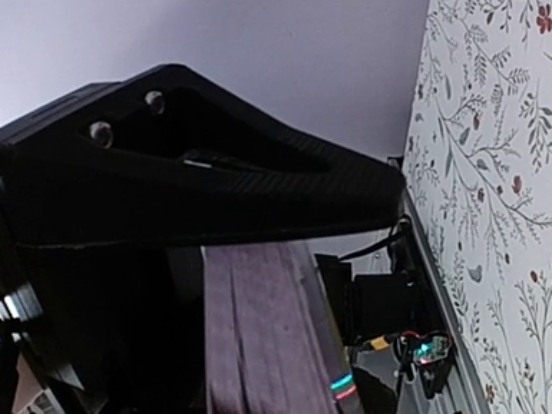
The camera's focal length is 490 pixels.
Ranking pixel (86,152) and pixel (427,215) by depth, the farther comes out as pixel (427,215).
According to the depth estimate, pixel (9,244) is 9.6 cm from the camera.
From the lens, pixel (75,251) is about 11.1 cm away.
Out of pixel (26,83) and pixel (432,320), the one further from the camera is pixel (26,83).
